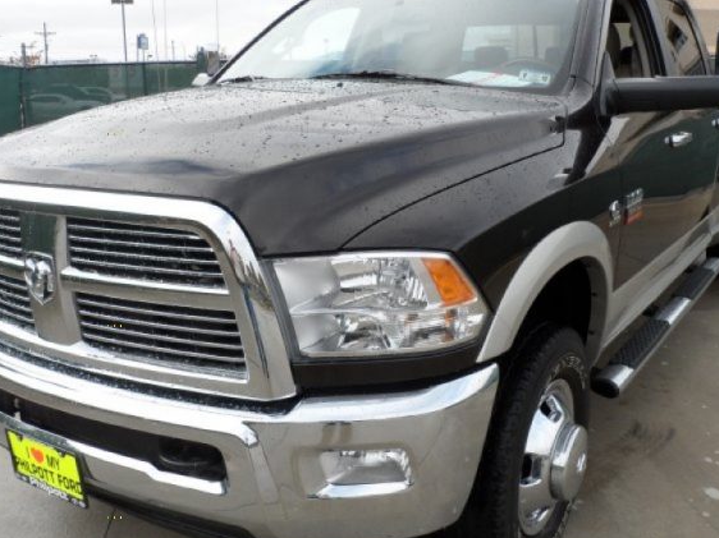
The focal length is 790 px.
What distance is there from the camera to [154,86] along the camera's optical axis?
17.2 meters

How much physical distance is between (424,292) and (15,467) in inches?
53.3

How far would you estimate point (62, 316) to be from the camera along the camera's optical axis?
2029 millimetres

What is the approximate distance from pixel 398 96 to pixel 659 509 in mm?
1737

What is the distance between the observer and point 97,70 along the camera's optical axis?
15.5m

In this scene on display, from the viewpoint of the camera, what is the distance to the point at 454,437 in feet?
6.08

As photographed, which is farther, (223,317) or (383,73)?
(383,73)

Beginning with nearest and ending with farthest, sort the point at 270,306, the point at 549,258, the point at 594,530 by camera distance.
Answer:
the point at 270,306 < the point at 549,258 < the point at 594,530

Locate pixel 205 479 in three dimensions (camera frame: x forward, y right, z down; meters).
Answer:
(1.89, -0.36, 0.50)

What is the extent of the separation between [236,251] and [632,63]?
2.24 meters

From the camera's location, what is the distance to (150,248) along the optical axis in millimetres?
1846

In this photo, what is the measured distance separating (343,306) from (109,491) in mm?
852

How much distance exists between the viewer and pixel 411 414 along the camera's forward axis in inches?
70.4

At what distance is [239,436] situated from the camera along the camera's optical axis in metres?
1.78

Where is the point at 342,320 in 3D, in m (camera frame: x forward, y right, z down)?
(1.80, -0.04, 0.12)

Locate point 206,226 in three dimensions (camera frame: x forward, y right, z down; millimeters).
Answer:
(1736, -334, -92)

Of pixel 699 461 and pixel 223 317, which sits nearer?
pixel 223 317

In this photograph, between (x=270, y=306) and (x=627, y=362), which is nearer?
(x=270, y=306)

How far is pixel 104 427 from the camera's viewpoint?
2.03 m

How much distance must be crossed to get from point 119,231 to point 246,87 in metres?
1.31

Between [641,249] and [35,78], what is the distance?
13684mm

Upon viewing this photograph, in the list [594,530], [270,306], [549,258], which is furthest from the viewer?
[594,530]

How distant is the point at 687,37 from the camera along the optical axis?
421cm
